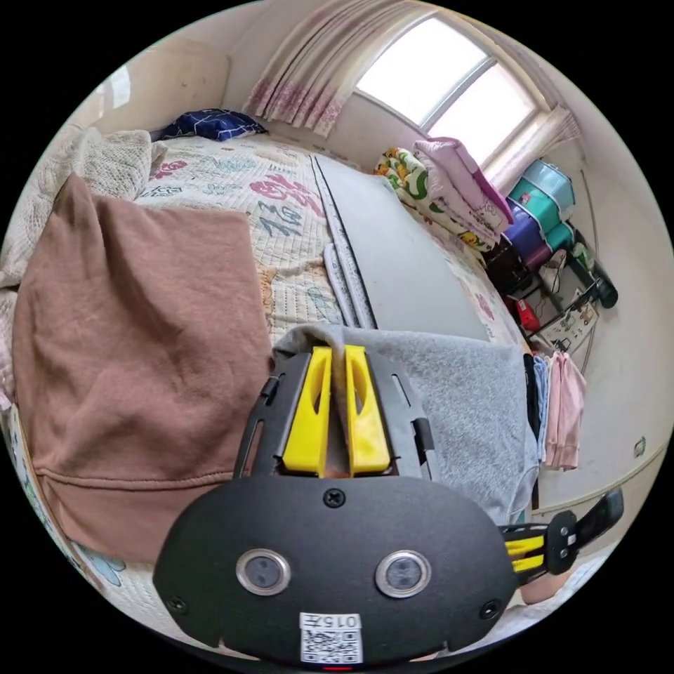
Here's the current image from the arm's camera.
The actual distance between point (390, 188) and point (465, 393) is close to 1.429 m.
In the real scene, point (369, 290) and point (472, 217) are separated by 1.511 m, point to point.
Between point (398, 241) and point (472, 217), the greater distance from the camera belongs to point (472, 217).
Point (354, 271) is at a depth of 0.376 m.
